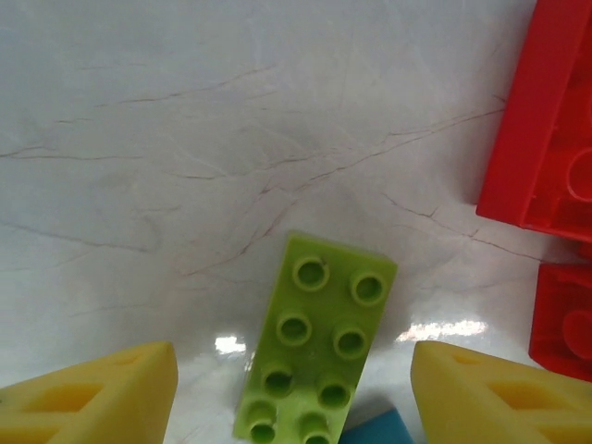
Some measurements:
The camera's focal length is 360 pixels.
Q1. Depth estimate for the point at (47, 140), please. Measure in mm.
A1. roughly 99 mm

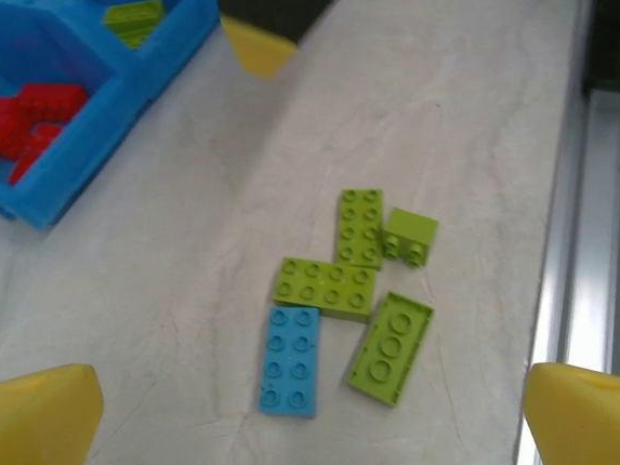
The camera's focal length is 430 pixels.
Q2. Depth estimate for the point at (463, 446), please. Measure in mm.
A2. roughly 238 mm

